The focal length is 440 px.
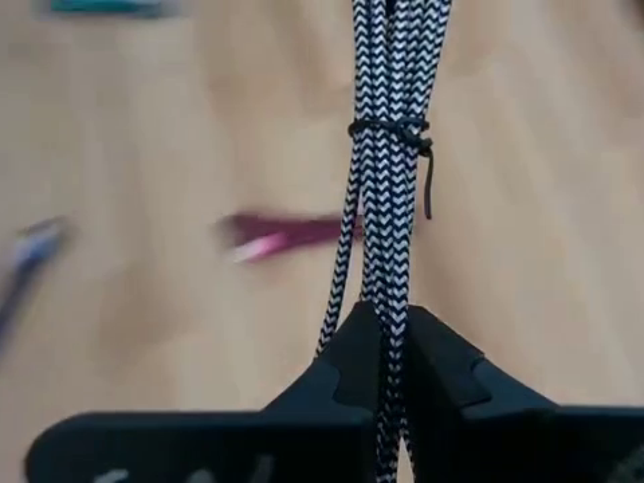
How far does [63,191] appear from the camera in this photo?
467 millimetres

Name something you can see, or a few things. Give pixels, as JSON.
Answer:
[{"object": "black-and-white braided cable", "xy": [384, 175]}]

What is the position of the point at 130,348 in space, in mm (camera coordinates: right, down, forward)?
(-178, 100, 416)

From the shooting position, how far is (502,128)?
38.9 centimetres

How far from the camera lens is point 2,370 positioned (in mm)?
437

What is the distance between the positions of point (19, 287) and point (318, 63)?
37.7 centimetres

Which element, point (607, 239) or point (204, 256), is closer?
point (607, 239)

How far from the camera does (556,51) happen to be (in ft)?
1.286

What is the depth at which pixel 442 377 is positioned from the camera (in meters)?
0.067

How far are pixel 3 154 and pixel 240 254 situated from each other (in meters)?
0.302

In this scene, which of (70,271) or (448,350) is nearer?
(448,350)

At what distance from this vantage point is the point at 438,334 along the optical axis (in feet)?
0.275

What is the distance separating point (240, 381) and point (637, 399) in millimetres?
329

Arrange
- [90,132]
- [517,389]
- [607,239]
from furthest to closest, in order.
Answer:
[90,132] > [607,239] > [517,389]

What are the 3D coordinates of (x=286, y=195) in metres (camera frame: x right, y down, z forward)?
(-0.033, -0.044, 0.417)

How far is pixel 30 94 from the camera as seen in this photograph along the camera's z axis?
0.503 m

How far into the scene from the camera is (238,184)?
42.9cm

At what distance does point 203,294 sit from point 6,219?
0.241 metres
